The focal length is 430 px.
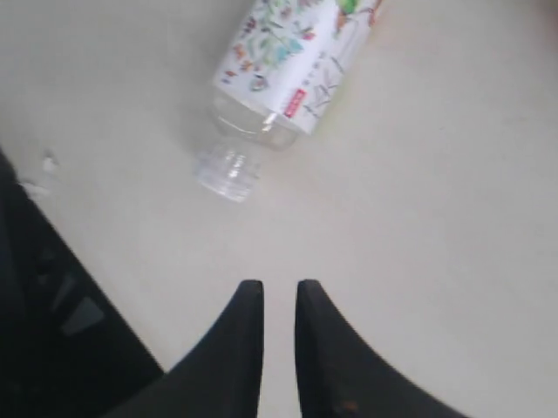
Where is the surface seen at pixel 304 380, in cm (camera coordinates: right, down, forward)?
(0.6, 4.2, 9.8)

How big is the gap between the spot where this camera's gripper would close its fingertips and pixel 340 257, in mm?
161

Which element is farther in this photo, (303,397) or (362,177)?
(362,177)

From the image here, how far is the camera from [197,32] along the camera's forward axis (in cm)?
35.2

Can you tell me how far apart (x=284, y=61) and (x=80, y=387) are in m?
0.305

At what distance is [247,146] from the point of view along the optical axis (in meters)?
0.315

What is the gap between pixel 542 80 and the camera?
0.798 ft

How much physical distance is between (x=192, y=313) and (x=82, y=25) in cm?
28.9

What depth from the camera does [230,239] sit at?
31.2cm

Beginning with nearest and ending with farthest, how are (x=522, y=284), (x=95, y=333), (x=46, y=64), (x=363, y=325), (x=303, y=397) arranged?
1. (x=303, y=397)
2. (x=522, y=284)
3. (x=363, y=325)
4. (x=95, y=333)
5. (x=46, y=64)

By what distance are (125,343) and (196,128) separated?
17.8 centimetres

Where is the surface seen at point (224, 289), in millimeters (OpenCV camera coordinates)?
(-38, 70, 309)

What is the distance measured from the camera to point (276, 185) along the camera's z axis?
30.2cm

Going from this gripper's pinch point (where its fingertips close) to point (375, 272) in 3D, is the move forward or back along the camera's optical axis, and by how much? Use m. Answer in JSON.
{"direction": "forward", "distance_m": 0.146}

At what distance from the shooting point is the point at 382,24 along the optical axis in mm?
288

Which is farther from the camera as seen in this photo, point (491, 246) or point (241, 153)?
point (241, 153)

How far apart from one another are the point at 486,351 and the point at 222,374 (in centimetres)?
21.2

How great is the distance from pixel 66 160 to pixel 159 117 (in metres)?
0.106

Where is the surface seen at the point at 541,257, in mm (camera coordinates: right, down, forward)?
(141, 35, 231)

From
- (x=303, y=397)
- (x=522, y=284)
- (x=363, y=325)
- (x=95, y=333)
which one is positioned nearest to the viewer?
(x=303, y=397)

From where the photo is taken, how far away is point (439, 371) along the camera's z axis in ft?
0.802

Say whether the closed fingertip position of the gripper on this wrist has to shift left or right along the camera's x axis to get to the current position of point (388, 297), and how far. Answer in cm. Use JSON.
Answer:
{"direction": "right", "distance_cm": 6.5}

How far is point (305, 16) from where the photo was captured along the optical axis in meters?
0.242

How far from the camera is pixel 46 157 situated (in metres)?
0.403

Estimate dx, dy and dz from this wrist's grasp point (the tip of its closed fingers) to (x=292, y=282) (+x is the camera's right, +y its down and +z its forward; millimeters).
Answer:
(8, 27, 168)

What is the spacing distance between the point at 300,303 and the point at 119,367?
0.954ft

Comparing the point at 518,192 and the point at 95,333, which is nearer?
the point at 518,192
